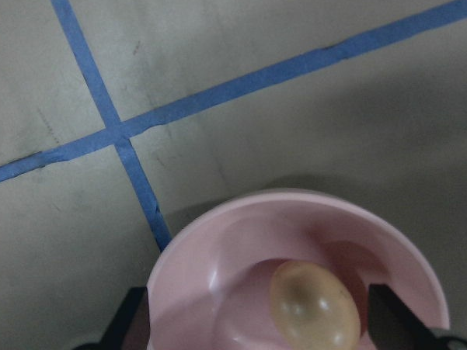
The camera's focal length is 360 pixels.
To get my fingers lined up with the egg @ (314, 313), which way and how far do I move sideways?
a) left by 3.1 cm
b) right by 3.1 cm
b
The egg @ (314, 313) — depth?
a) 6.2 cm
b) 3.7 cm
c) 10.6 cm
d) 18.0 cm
d
